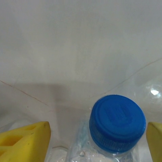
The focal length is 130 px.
Looking at the wrist feed, should the fingers be moved up or down to point at the blue cap at x=117, y=122?
up
Distance of the blue cap at x=117, y=122 from the lens in inches? Leave out the unit.
2.7
Tell me the sideways distance I'd have to cover to line up with the blue cap at x=117, y=122. Measure in inches. Leave out the unit. Positive means right.
0.4
